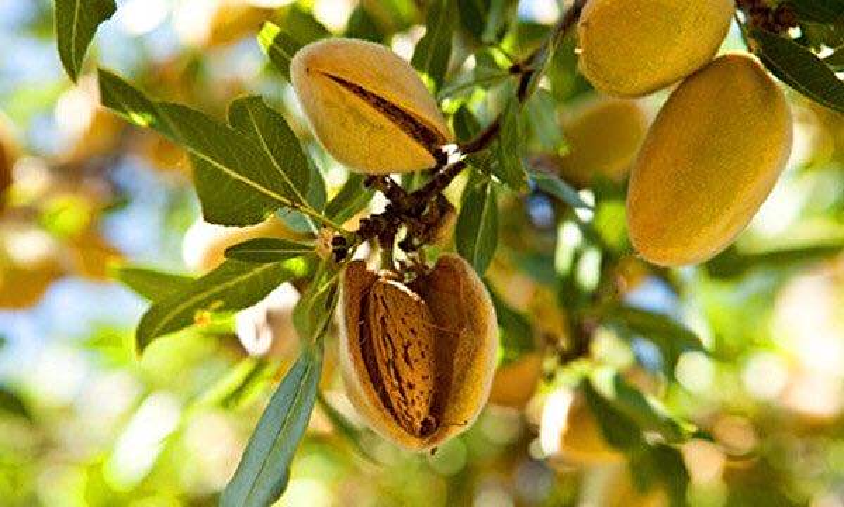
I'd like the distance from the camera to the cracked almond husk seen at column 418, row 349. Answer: Approx. 420mm
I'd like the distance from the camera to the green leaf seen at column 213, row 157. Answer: Approx. 427mm
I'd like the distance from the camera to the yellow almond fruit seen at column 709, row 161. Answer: Approx. 416mm
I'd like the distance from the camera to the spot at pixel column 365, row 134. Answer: Approx. 413mm
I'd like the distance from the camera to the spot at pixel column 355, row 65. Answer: Approx. 415mm
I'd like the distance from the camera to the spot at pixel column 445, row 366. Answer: Approx. 418mm
